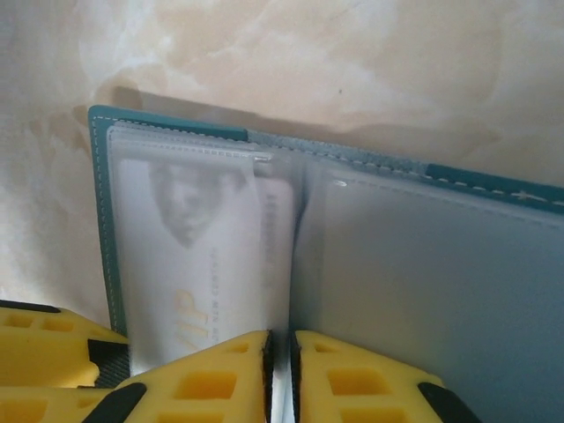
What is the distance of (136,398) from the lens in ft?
0.193

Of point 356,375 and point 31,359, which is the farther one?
point 31,359

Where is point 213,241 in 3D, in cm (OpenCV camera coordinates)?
(-1.7, 0.7, 8.7)

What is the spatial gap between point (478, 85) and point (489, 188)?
0.019m

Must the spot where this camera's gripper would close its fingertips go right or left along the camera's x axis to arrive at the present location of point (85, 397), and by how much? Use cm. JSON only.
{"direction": "left", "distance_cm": 5.2}

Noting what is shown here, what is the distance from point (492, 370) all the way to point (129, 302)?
0.101 meters

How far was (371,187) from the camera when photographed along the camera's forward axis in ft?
0.230

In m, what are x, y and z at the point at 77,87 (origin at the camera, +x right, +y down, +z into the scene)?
(-0.074, -0.047, 0.125)

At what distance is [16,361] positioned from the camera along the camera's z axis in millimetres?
111

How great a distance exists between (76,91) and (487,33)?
0.428 ft

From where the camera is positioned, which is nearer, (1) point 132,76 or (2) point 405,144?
(2) point 405,144

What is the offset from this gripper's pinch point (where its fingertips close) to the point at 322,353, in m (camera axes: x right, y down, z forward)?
(0.008, -0.005, -0.018)

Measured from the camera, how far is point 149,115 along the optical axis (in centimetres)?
10.3

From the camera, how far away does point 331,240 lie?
0.250 ft

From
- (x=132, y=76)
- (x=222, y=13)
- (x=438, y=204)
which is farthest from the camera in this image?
(x=132, y=76)

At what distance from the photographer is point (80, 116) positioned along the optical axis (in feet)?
0.419

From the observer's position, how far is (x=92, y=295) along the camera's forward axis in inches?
5.91

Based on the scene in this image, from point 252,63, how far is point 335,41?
22 mm

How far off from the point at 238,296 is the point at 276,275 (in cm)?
1.3

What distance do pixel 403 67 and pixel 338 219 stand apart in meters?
0.033

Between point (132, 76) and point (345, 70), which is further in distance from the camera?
point (132, 76)

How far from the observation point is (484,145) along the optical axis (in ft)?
0.209

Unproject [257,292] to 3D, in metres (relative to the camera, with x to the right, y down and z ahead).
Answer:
(-0.006, 0.019, 0.085)

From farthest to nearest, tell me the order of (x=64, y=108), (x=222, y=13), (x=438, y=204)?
(x=64, y=108)
(x=222, y=13)
(x=438, y=204)

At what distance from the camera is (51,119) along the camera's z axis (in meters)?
0.139

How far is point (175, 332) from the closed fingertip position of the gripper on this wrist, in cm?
3.4

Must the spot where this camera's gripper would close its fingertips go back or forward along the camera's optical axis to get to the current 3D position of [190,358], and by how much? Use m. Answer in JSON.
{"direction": "back", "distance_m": 0.020}
